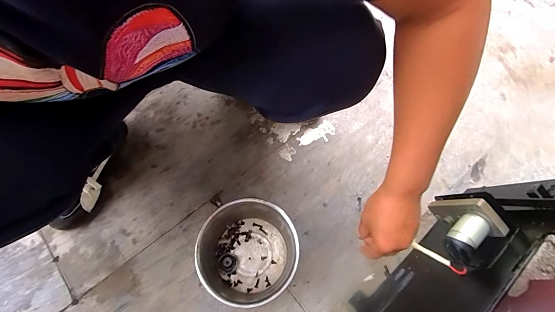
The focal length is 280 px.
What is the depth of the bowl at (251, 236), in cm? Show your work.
Edges: (247, 197), (247, 308)
Real span ≈ 19.1 cm
Span in the image = 308 − 197 = 111 px
Depth = focal length × real span ÷ span in the image = 280 × 19.1 ÷ 111 = 48.2 cm
